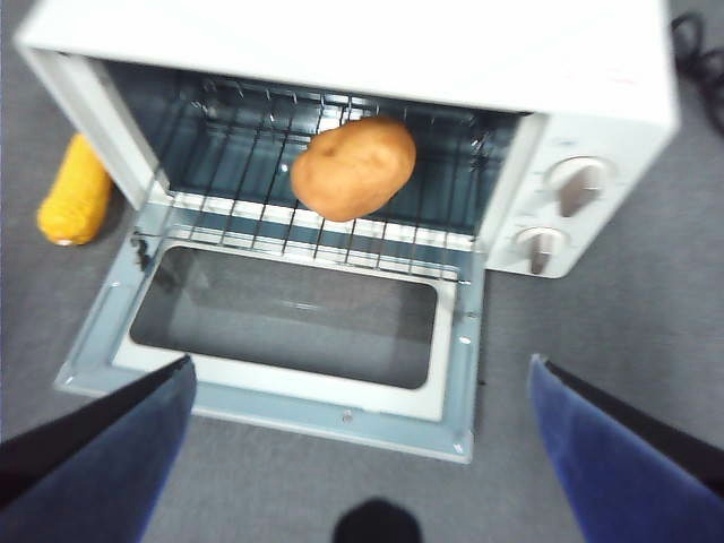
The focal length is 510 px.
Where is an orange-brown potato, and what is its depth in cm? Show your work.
Pixel: (352, 169)
Edge pixels: (293, 193), (416, 146)
Apparent size = √((416 − 293)² + (193 − 146)²) = 132 px
Physical size ≈ 9.0 cm
Depth = focal length × physical size ÷ apparent size = 510 × 9.0 ÷ 132 = 34.8 cm
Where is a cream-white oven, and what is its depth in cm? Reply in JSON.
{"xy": [341, 46], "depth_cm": 28.0}
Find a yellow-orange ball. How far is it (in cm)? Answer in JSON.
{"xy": [75, 192], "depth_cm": 43.2}
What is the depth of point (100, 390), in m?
0.36
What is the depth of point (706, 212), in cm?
48.3
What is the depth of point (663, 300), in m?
0.44
